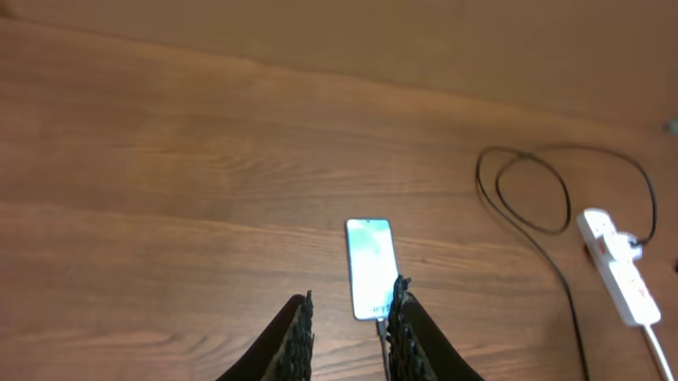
[request] How far in front of the tool tip does the phone @ x=373, y=266 sit along the tool axis, ignoring sideways offset in centimetres? Return JSON.
[reply] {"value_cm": 35.6}
[request] am i left of the phone @ x=373, y=266
Return JSON.
[reply] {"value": true}
